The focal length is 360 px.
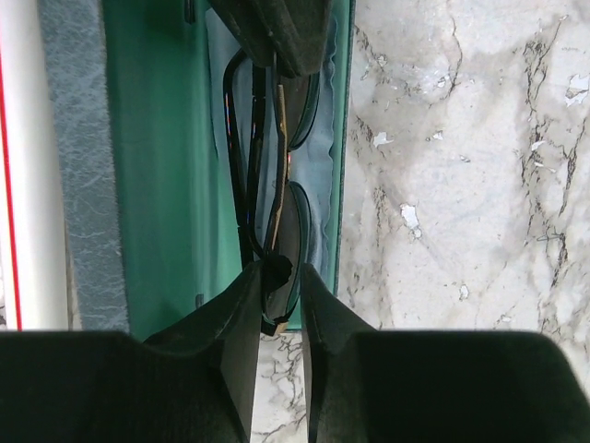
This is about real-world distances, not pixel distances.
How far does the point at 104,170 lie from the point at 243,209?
7.6 cm

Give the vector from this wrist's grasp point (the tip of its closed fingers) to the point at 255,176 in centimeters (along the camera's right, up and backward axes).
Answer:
(-1.2, 4.1, -1.4)

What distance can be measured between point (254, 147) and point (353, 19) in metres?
0.071

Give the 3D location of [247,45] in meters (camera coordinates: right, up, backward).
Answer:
(-0.016, 0.058, -0.116)

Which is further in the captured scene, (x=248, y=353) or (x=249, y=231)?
(x=249, y=231)

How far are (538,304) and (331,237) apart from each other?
124 millimetres

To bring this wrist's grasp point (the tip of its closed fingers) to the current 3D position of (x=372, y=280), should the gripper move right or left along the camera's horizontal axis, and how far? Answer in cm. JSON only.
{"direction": "right", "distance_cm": 4.7}

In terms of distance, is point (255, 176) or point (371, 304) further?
point (371, 304)

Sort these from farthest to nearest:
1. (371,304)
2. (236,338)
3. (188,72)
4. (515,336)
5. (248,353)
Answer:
(371,304), (188,72), (248,353), (236,338), (515,336)

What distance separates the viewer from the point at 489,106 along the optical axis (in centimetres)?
17.1

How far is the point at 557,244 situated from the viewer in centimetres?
18.9

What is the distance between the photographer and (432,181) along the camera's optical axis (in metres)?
0.180

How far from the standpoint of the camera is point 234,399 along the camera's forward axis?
0.089m

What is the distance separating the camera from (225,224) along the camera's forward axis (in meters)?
0.186

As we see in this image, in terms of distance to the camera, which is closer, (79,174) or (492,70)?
(79,174)

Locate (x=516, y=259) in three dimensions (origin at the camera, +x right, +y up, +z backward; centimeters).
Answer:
(11.7, -1.8, -19.1)

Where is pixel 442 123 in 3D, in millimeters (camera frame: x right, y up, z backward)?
(70, 49, -173)

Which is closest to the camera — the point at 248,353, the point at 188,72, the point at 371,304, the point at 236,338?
the point at 236,338

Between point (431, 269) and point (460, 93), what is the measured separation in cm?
8.9

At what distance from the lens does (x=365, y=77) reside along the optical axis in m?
0.167

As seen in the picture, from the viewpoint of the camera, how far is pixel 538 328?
0.202 m

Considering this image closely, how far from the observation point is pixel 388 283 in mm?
194

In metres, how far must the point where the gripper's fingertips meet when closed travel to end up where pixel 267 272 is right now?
0.022

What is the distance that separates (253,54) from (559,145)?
15.5 cm

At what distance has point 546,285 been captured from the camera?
19.6 cm

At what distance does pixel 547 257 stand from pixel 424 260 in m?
0.066

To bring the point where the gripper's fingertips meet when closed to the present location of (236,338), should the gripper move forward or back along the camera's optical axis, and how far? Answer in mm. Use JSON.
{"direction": "back", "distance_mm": 58}
